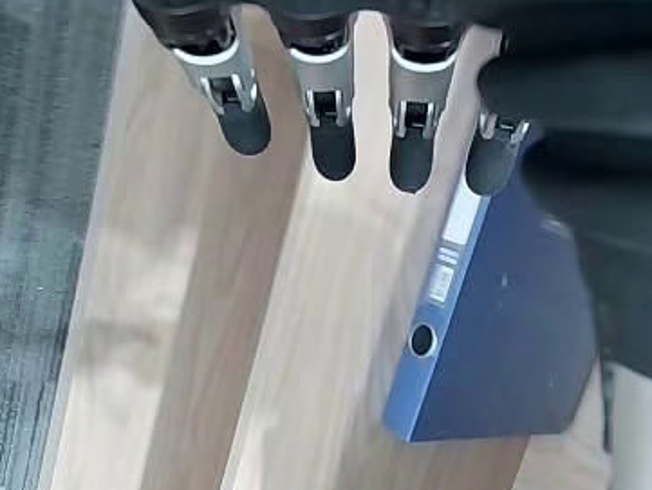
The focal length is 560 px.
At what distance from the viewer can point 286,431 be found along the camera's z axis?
372 millimetres

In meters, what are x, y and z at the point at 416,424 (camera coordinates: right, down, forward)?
(0.063, 0.127, 0.388)

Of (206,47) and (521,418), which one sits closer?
(206,47)

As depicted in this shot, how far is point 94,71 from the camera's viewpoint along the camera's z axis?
2.233 ft

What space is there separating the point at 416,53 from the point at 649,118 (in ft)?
0.307

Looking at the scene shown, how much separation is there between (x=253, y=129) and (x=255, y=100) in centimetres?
1.2

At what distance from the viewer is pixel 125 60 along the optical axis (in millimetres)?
670

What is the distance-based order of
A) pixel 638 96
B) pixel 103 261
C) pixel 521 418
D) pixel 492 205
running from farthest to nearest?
pixel 103 261 > pixel 521 418 > pixel 492 205 > pixel 638 96

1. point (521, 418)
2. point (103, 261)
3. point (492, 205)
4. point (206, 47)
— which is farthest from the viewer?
point (103, 261)

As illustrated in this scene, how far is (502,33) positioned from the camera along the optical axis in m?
0.062

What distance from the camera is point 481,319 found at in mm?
396

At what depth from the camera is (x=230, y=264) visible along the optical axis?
0.745 metres

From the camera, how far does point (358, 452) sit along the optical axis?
411 millimetres

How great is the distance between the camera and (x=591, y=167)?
2.24 inches

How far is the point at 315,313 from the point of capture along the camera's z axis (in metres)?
0.364

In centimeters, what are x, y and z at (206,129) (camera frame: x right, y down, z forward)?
(-13.8, -13.1, 69.6)

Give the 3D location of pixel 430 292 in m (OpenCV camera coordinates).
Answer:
(0.074, 0.034, 0.401)

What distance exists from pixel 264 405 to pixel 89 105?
0.471 metres

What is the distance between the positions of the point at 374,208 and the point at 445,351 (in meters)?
0.111

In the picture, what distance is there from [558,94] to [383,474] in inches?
16.73

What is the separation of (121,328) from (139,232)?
0.387 feet

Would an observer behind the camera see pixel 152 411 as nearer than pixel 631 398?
No
